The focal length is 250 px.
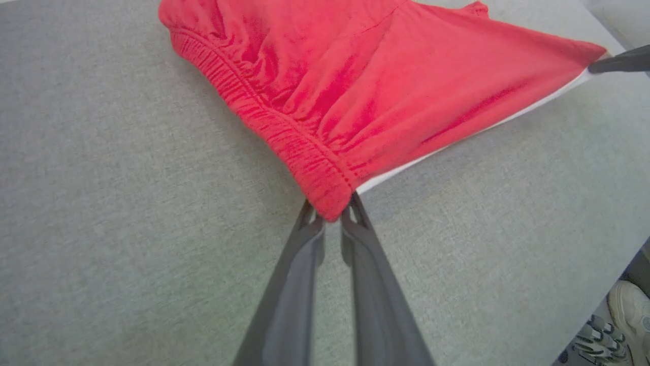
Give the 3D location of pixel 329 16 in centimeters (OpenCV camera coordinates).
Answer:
(0.5, -13.5, 21.2)

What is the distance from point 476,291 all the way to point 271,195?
0.528 feet

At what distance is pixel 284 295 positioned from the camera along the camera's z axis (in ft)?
0.201

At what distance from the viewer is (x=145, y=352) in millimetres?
125

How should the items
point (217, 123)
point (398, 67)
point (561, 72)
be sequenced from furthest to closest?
point (561, 72) > point (398, 67) > point (217, 123)

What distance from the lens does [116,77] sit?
0.175m

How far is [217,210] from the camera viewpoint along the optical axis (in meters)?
0.154

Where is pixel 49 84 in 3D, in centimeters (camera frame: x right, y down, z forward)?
(-19.5, -6.3, 16.5)

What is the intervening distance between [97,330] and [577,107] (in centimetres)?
45.9

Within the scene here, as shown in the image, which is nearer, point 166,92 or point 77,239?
point 77,239

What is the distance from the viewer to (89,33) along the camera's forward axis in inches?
7.43

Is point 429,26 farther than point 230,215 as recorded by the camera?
Yes

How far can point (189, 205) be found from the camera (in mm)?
152

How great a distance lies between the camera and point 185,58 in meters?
0.174

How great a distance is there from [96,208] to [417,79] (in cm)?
24.0

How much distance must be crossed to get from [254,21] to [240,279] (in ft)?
0.592

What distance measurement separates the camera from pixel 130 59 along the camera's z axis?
0.183 m
